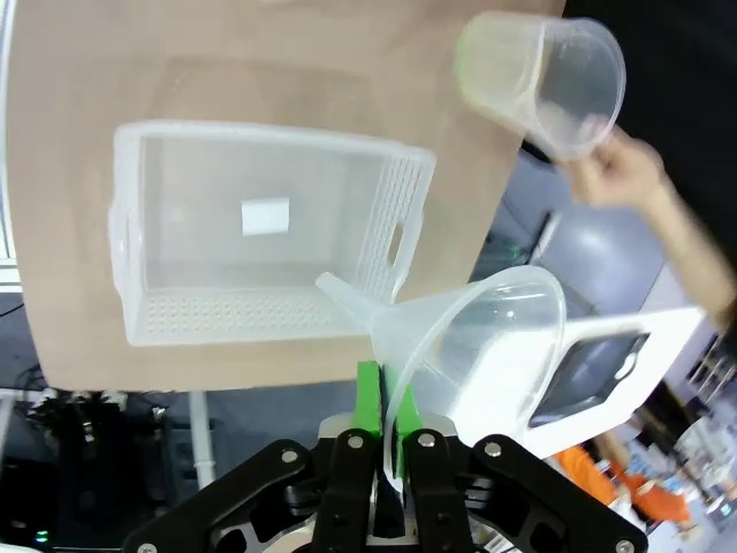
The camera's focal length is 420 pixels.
The breadth of the small white label is about 0.050 meters.
For the white basket versus the funnel at (475, 348), the deeper object is the white basket.
From where the picture was taken, the small white label is about 0.433 meters away.
